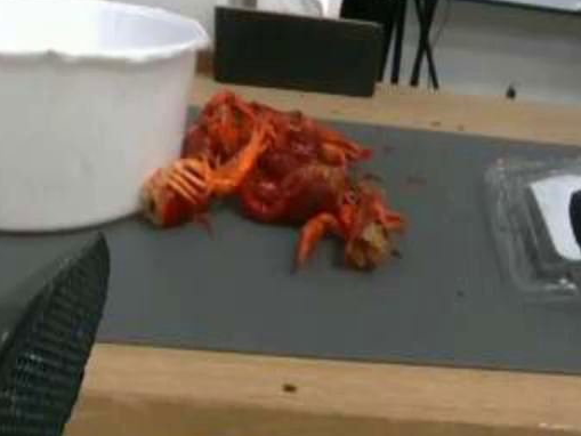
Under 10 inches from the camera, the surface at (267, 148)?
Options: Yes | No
No
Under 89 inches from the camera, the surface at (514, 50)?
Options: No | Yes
No
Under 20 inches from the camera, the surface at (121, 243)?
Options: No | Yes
Yes
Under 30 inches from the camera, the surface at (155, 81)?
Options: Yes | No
Yes
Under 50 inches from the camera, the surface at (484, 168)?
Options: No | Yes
Yes
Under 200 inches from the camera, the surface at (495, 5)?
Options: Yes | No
Yes
